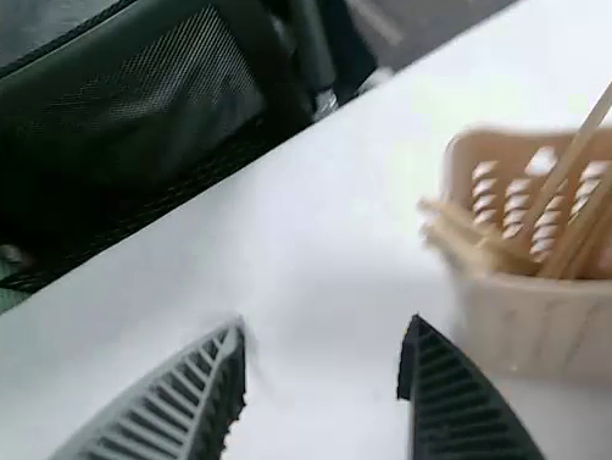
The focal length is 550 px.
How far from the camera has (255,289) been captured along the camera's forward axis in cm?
42.0

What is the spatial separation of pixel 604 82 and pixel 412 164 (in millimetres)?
155

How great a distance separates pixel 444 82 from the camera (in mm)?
471

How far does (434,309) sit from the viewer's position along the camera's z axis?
379 millimetres

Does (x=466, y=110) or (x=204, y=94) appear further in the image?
(x=204, y=94)

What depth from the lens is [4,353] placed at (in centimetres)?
45.1

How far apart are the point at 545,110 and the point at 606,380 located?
206mm

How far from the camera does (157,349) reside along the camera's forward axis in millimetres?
416

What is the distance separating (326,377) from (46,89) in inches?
10.44

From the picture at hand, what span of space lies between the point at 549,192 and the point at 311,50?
0.483 metres

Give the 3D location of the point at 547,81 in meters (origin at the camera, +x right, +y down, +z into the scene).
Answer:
(0.190, -0.117, 0.447)

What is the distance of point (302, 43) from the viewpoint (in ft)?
2.320

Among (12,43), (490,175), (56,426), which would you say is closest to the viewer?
(490,175)

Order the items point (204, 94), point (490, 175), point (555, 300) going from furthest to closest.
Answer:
point (204, 94)
point (490, 175)
point (555, 300)

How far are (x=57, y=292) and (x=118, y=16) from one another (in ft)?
0.824

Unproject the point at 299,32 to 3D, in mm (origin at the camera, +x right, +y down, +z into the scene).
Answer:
(-9, -258, 722)

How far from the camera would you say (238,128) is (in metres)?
0.627

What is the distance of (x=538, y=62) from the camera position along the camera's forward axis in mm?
458

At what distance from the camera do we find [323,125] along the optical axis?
480 millimetres

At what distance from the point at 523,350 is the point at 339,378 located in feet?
0.395

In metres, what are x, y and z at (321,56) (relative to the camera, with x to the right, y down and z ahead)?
(0.019, -0.214, 0.684)

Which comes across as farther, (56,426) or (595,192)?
(56,426)

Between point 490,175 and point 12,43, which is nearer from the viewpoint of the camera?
point 490,175
